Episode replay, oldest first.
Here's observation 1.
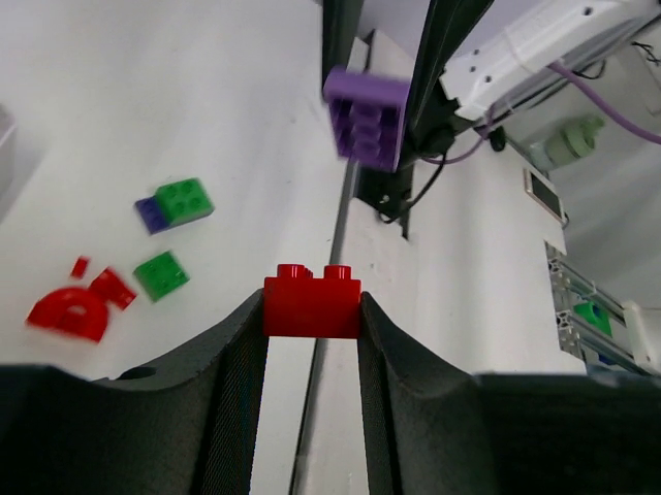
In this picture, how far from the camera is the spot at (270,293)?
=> 13.0 centimeters.
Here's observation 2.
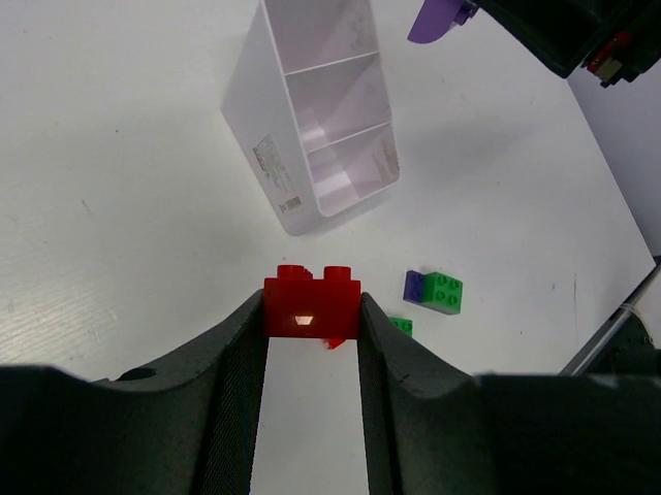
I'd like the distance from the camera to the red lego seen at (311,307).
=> 12.8 centimeters.
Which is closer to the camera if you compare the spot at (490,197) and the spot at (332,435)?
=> The spot at (332,435).
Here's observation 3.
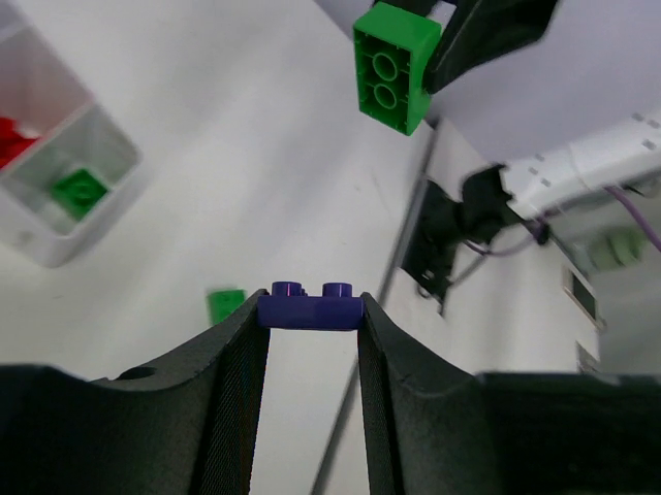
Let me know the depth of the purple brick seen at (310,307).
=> 11.8 centimeters.
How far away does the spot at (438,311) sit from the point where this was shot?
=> 59.2 centimeters.
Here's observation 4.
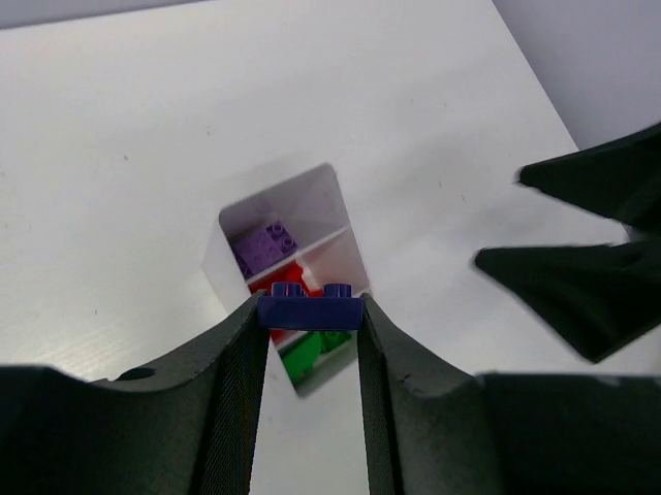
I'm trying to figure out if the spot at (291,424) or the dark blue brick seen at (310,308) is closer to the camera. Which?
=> The dark blue brick seen at (310,308).
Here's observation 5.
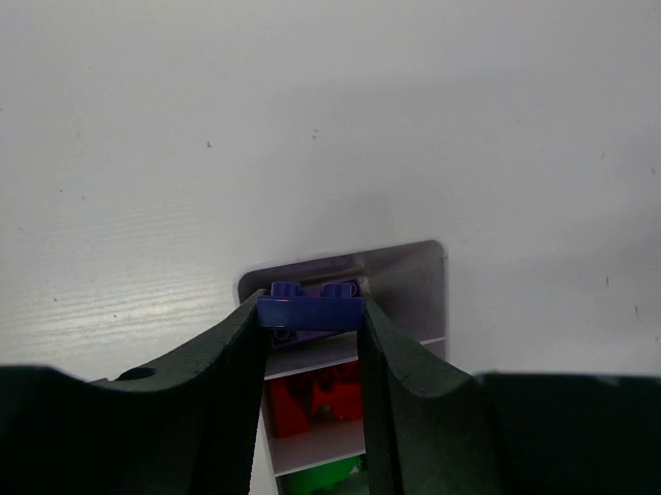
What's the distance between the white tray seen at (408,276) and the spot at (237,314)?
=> 13.2 centimeters.
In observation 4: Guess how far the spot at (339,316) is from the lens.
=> 11.7 centimeters.
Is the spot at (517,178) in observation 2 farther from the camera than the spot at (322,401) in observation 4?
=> Yes.
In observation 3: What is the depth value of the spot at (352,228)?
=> 53.7 centimeters.
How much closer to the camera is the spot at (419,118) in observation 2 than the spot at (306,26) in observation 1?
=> 12.6 centimeters.
